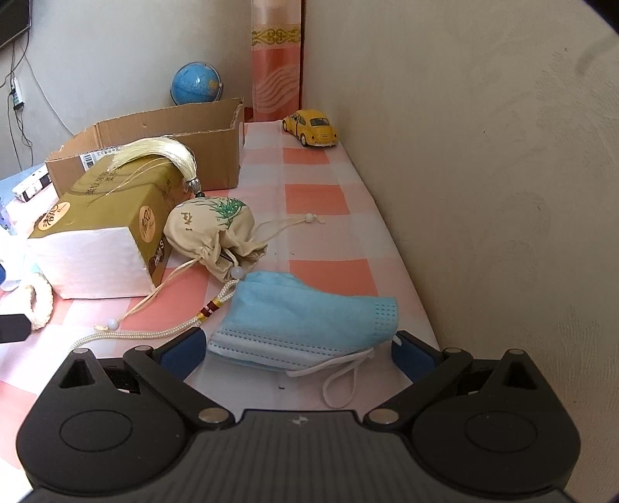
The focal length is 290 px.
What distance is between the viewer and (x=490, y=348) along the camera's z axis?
0.116 meters

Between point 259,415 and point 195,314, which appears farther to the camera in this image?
point 195,314

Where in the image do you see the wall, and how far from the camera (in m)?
(483, 174), 0.119 m

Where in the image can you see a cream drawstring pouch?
(210, 232)

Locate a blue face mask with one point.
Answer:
(310, 315)

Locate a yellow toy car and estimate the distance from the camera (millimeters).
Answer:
[312,127], 354 millimeters

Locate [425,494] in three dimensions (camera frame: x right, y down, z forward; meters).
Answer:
(0.021, 0.039, 0.034)

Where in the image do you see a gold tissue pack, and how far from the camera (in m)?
[97,232], 0.134 m

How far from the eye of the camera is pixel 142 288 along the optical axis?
0.165 metres

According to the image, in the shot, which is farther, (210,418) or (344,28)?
(344,28)

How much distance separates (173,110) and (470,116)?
13.79 inches

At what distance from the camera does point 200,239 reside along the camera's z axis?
0.173 m

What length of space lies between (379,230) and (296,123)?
9.38 inches

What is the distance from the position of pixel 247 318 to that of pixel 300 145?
0.308 m

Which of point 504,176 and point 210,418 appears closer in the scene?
point 210,418

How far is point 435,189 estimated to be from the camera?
166 millimetres

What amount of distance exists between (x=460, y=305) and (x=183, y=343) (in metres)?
0.143

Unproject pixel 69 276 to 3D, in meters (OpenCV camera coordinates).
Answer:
(-0.158, 0.007, 0.150)

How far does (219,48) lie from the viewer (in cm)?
91.6

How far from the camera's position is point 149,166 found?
186mm

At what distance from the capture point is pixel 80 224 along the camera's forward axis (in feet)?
0.442

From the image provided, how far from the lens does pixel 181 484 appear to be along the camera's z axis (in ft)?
0.117
